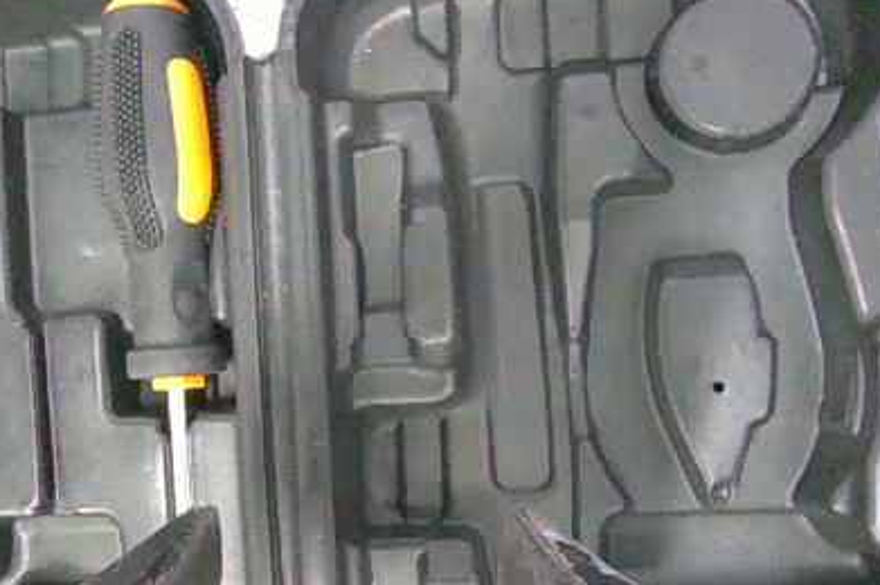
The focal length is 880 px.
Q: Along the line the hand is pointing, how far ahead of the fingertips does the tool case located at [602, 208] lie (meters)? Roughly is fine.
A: 0.10m ahead.
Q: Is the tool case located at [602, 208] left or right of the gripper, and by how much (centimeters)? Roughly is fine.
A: 6cm right, approximately.
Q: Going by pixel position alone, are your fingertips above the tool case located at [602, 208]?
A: No.
